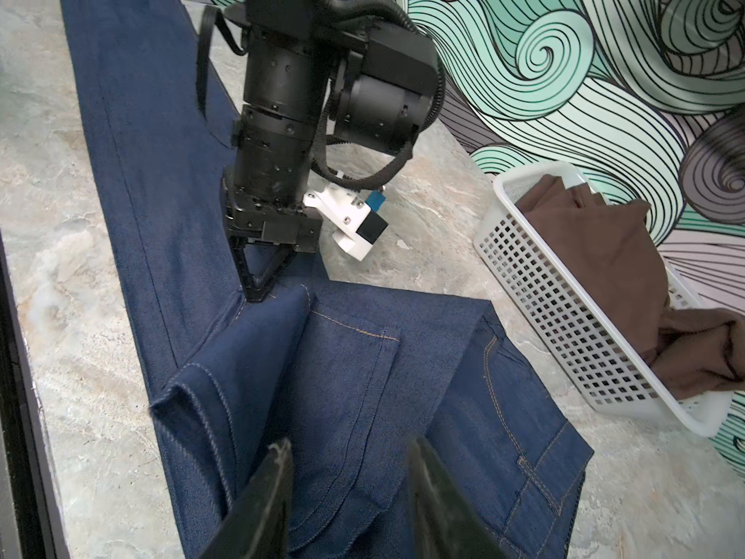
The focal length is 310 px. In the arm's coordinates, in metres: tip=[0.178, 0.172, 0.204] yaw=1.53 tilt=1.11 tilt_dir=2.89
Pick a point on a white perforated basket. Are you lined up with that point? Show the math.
White perforated basket: at (611, 375)
Spot straight below the gripper: (247, 488)
Error right in the image ≈ 0.399 m
Error up in the image ≈ 0.113 m
Image right, in the arm's axes = (cos(yaw), sin(yaw)) = (cos(1.53), sin(1.53)) = (0.041, 0.999)
Image up, in the arm's axes = (-sin(yaw), cos(yaw)) = (-0.999, 0.041)
Move = error right · image right + error up · image up = 0.399 · (0.041, 0.999) + 0.113 · (-0.999, 0.041) = (-0.097, 0.403) m
Target = tip + move = (0.178, 0.172) + (-0.097, 0.403) = (0.081, 0.575) m
Distance to move = √((-0.097)² + 0.403²) = 0.415 m
Lined up (within 0.02 m)? 0.415 ≥ 0.02, so no
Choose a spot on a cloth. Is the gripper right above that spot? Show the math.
Cloth: at (347, 367)
Spot straight below the gripper: (247, 488)
Error right in the image ≈ 0.073 m
Error up in the image ≈ 0.092 m
Image right, in the arm's axes = (cos(yaw), sin(yaw)) = (cos(1.53), sin(1.53)) = (0.041, 0.999)
Image up, in the arm's axes = (-sin(yaw), cos(yaw)) = (-0.999, 0.041)
Move = error right · image right + error up · image up = 0.073 · (0.041, 0.999) + 0.092 · (-0.999, 0.041) = (-0.089, 0.077) m
Target = tip + move = (0.178, 0.172) + (-0.089, 0.077) = (0.089, 0.249) m
Distance to move = √((-0.089)² + 0.077²) = 0.118 m
Lined up (within 0.02 m)? 0.118 ≥ 0.02, so no
